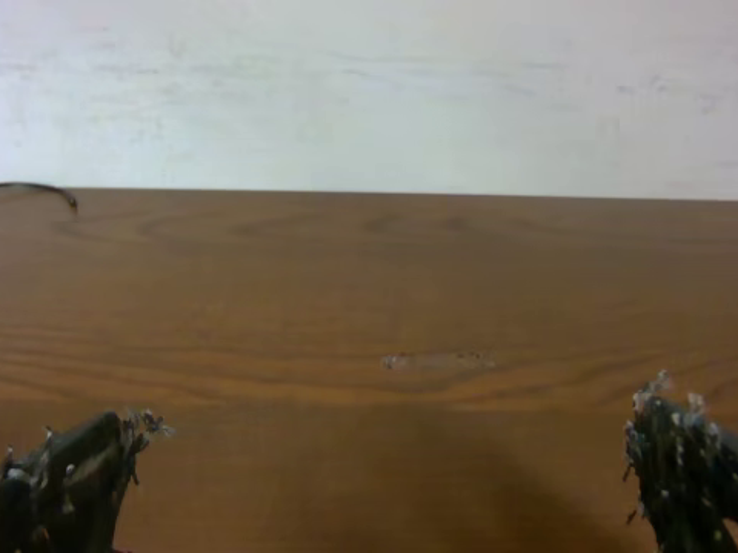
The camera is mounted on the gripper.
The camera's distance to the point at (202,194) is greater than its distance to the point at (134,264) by 136 mm.
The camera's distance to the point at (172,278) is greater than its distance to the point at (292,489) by 175 mm.
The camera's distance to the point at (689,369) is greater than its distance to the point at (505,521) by 99 mm.
